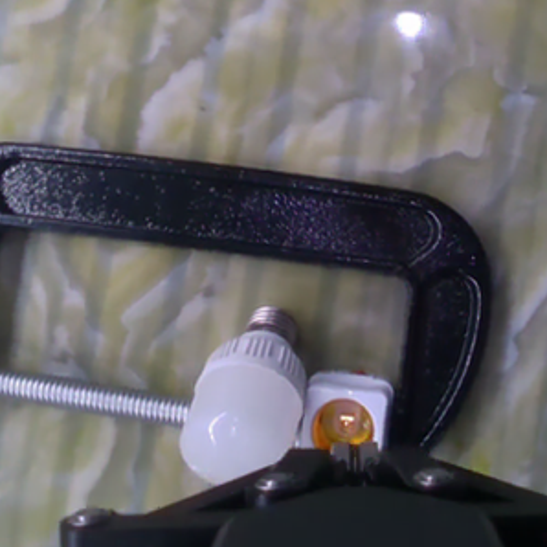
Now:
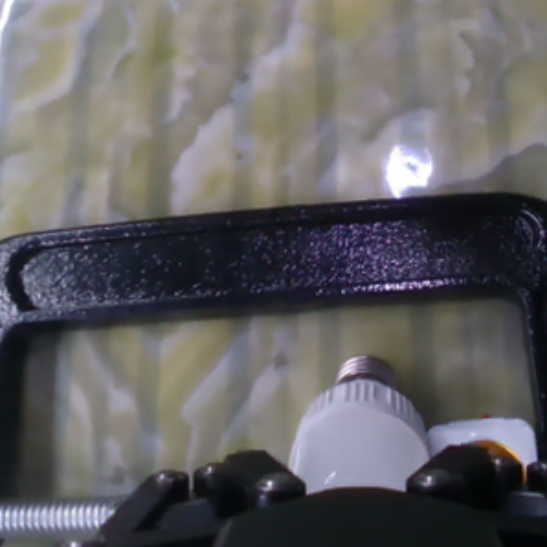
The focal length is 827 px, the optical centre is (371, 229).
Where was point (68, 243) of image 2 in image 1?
[44, 159]
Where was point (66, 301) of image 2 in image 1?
[37, 210]
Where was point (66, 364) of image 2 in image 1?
[32, 258]
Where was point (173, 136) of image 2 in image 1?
[148, 77]
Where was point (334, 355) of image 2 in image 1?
[253, 296]
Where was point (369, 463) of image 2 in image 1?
[252, 410]
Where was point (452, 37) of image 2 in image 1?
[408, 38]
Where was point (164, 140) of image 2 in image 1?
[139, 79]
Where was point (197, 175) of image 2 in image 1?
[164, 117]
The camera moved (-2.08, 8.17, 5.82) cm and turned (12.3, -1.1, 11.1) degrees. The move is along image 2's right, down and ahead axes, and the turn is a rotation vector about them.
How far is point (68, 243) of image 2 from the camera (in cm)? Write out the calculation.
Same point in image 1: (44, 159)
Lens distortion: small
Without the rotation = (44, 159) rotated by (-12.3, 1.1, -11.1) degrees = (68, 400)
Parallax in y = 400 - 243 = 157 px
Pixels from centre = 400 - 229 = 171 px
Depth = (focal length * move down - pixels from centre * move ahead) / parallax = (827 * 8.17 - 171 * 5.82) / 157 = (6756.59 - 995.22) / 157 = 5761.37 / 157 = 36.7 cm
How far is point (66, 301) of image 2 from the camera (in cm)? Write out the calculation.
Same point in image 1: (37, 210)
Lens distortion: small
Without the rotation = (37, 210) rotated by (-12.3, 1.1, -11.1) degrees = (67, 453)
Parallax in y = 453 - 301 = 152 px
Pixels from centre = 453 - 229 = 224 px
Depth = (focal length * move down - pixels from centre * move ahead) / parallax = (827 * 8.17 - 224 * 5.82) / 152 = (6756.59 - 1303.68) / 152 = 5452.91 / 152 = 35.9 cm
